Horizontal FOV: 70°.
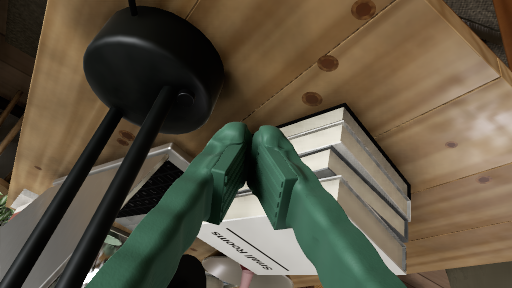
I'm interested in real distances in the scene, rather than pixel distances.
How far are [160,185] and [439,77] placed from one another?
0.373m

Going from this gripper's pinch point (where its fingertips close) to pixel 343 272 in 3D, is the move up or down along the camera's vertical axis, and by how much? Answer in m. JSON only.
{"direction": "down", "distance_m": 0.034}

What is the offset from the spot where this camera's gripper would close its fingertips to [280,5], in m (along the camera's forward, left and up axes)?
(0.078, -0.021, 0.101)

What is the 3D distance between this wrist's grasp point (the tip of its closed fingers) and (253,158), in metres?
0.012

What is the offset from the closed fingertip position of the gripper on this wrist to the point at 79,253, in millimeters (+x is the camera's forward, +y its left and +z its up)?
(22, 93, -56)

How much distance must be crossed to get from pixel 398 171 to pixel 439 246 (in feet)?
0.603

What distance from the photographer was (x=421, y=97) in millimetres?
291

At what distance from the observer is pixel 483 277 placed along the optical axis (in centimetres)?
91.7

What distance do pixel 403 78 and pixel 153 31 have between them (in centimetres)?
19.2

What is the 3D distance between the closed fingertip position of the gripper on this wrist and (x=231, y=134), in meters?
0.023

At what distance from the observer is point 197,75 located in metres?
0.277

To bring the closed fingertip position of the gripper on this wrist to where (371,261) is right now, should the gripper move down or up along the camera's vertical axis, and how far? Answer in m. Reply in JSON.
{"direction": "down", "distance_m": 0.030}

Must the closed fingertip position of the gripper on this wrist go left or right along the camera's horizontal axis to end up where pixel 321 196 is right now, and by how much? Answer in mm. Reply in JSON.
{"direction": "right", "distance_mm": 27}

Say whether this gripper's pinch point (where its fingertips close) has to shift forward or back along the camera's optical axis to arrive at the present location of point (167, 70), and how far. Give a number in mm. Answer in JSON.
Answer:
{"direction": "forward", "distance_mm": 92}

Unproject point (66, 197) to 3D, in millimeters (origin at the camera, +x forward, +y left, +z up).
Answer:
(264, 137, -39)

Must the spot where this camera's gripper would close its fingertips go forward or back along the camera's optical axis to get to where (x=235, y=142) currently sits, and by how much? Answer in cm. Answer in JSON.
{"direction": "back", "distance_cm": 2.3}

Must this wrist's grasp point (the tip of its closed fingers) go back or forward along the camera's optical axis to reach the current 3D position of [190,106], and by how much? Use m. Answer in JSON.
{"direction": "forward", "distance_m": 0.117}

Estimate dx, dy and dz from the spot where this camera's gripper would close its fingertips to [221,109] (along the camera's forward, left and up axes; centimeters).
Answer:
(18.6, 3.1, 3.9)

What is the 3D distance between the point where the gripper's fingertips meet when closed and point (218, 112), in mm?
197

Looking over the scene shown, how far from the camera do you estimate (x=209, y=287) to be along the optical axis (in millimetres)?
826
